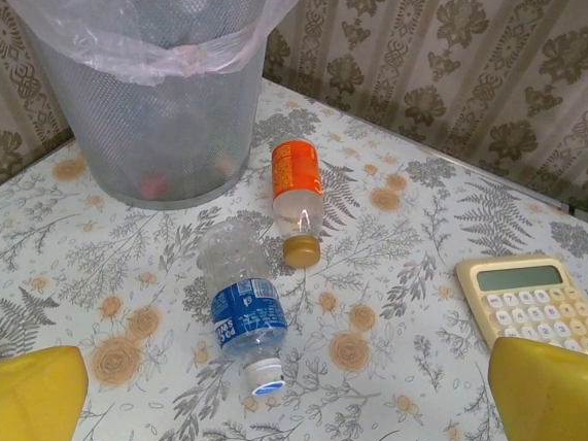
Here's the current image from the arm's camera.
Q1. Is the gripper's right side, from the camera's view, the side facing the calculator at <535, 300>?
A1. Yes

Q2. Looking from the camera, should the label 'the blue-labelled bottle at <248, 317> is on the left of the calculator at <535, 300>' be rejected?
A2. No

